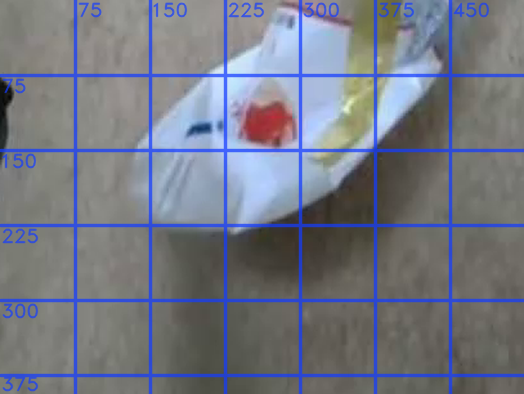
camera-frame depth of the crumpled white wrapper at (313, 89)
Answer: It's roughly 13.4 cm from the lens.
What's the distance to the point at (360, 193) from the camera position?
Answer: 15.6 cm from the camera.
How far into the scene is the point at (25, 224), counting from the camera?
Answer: The depth is 17.5 cm.
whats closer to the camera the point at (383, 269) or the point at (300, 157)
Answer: The point at (300, 157), I think.
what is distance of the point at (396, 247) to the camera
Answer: Roughly 15.2 cm.
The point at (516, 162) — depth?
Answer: It's about 15.0 cm away.
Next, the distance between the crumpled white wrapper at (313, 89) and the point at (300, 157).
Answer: They're about 1.2 cm apart.
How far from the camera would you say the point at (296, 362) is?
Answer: Depth: 15.1 cm.
